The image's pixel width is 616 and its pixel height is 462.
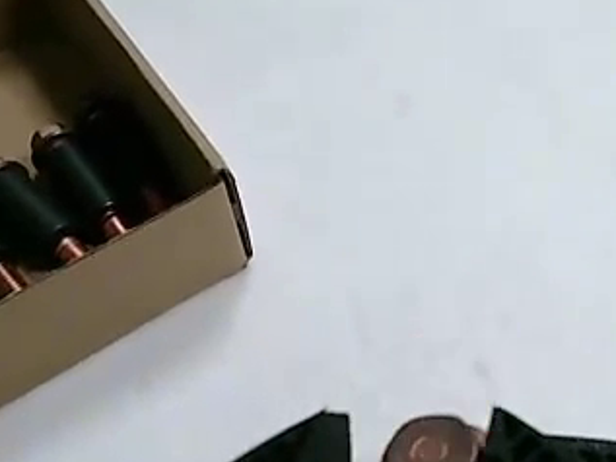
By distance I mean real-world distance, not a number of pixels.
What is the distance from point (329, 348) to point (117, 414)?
0.07m

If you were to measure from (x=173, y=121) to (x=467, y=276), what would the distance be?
4.43 inches

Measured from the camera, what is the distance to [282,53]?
0.38 m

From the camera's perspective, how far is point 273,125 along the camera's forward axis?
354 millimetres

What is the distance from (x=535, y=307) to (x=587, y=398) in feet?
0.12

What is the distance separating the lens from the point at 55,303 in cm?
27.0

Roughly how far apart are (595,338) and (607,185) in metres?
0.07

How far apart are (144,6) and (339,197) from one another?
5.23 inches

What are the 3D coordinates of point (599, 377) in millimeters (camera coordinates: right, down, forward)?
(96, 48, 280)

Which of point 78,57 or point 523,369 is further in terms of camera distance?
point 78,57

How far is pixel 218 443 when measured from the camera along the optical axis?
27.9cm

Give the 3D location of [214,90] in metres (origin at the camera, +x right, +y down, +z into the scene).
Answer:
(-0.037, -0.057, 0.367)

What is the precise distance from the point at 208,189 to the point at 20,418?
9.8cm

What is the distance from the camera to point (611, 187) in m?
0.32

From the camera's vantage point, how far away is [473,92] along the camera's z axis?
355mm

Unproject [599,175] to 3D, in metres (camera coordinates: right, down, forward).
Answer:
(0.110, -0.021, 0.325)

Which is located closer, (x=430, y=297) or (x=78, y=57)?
(x=430, y=297)

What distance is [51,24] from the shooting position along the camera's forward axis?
0.38 metres

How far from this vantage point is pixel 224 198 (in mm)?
282

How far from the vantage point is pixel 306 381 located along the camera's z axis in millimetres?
289
